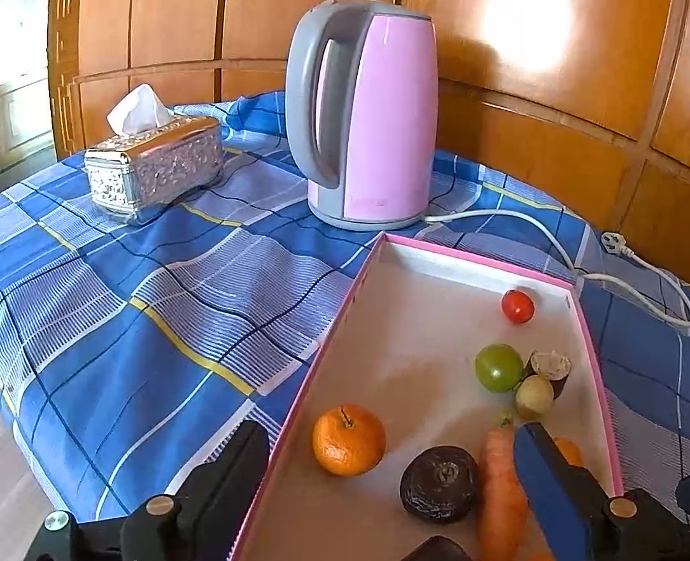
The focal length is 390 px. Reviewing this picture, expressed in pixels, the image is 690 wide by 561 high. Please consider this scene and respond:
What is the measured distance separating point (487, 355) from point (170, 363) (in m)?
0.22

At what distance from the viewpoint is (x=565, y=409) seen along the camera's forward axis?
235mm

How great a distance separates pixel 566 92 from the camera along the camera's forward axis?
0.42 metres

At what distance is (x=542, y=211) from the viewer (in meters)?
0.49

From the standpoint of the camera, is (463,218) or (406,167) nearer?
(406,167)

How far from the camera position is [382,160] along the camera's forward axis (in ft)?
1.25

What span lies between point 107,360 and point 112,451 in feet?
0.26

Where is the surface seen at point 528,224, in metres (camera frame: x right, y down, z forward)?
(0.242, -0.079, 0.478)

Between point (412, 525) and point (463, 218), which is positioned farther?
point (463, 218)

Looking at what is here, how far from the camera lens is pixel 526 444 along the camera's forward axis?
0.09 meters

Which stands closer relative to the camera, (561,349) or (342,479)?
(342,479)

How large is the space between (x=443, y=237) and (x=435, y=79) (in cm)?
17.3

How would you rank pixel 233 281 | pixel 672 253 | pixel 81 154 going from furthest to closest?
pixel 81 154, pixel 672 253, pixel 233 281

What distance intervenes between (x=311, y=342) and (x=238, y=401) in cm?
7.4

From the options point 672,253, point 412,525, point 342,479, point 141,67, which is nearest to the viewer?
point 412,525

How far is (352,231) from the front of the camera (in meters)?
0.42

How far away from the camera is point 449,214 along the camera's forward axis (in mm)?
467

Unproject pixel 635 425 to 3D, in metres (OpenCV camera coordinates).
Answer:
(0.224, 0.109, 0.227)

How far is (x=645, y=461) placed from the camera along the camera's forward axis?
0.20m

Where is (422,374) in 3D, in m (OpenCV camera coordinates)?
(0.052, 0.063, 0.257)

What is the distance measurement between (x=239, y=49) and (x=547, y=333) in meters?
0.72

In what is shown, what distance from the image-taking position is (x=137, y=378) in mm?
235

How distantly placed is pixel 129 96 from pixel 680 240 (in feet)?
2.54
